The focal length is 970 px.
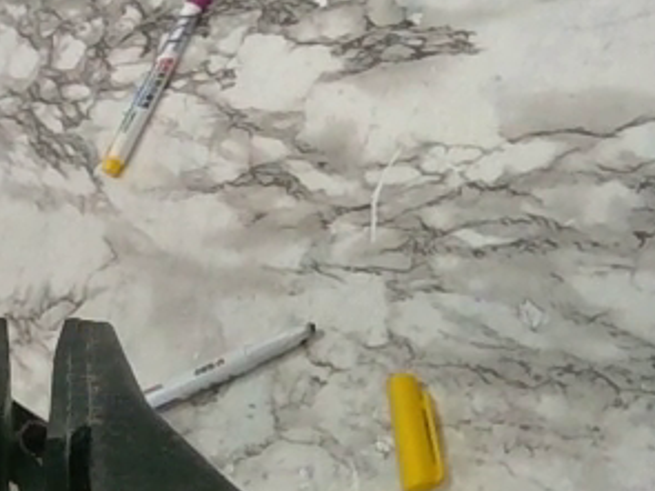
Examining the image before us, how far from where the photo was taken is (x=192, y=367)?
1.380 feet

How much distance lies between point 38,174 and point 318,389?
0.767ft

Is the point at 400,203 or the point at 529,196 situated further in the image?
the point at 400,203

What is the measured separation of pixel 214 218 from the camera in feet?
1.471

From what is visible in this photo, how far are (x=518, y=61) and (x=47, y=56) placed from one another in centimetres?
29.6

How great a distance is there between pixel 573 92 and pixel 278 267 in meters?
0.133

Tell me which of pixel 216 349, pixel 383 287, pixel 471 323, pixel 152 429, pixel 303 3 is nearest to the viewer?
pixel 152 429

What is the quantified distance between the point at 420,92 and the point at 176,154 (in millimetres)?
128

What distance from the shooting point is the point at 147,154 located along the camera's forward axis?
1.602ft

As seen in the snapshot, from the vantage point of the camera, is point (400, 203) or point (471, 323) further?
point (400, 203)

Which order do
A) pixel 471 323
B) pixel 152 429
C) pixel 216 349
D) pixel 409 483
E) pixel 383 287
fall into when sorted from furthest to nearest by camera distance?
pixel 216 349
pixel 383 287
pixel 471 323
pixel 409 483
pixel 152 429

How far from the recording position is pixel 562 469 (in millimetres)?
332

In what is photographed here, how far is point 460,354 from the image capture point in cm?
36.4

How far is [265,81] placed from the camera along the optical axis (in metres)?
0.466

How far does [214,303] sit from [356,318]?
0.233ft

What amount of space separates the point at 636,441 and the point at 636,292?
4.8 cm

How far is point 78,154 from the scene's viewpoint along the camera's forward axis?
51.7 cm

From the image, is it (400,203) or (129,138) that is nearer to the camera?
(400,203)

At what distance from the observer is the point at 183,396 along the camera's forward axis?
0.411 metres

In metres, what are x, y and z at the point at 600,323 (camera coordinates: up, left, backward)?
(-0.025, -0.086, -0.345)

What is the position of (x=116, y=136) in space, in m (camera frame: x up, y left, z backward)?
(0.057, 0.110, -0.498)

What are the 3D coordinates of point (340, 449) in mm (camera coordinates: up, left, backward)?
(-76, -3, -372)

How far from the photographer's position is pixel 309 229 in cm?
41.9
